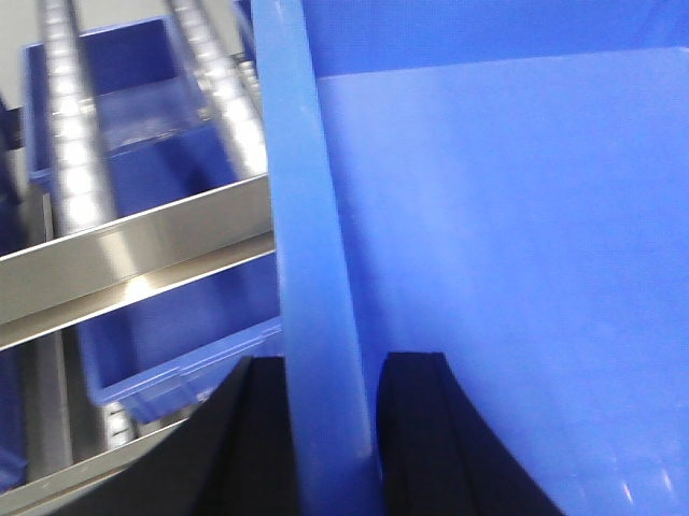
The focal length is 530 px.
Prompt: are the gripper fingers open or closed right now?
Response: Looks closed, or nearly so

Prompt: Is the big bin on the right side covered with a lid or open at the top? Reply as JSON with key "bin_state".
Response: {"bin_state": "open"}

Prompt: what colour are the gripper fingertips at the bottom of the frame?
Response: Black

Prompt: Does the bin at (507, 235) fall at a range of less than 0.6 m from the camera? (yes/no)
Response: yes

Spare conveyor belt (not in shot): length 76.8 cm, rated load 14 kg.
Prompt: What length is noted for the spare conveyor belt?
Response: The spare conveyor belt is noted as 76.8 cm long.

